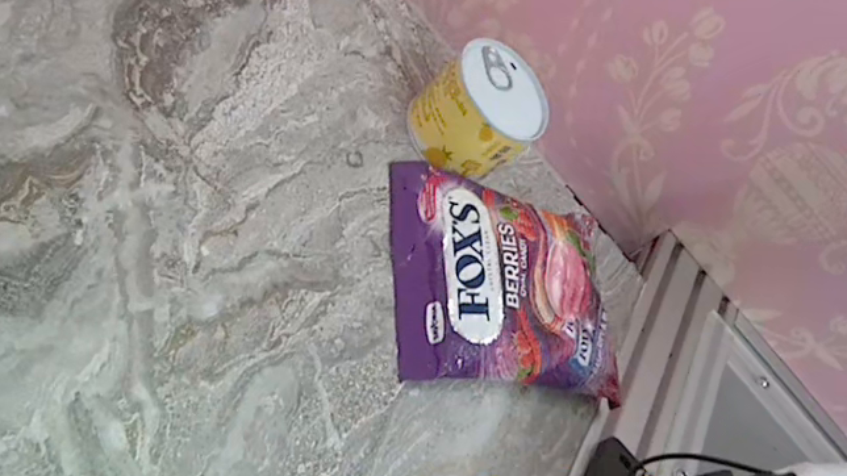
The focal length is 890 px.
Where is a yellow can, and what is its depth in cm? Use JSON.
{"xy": [480, 109], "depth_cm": 56.4}
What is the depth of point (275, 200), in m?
0.504
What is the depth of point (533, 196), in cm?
65.2
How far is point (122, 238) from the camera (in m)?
0.436
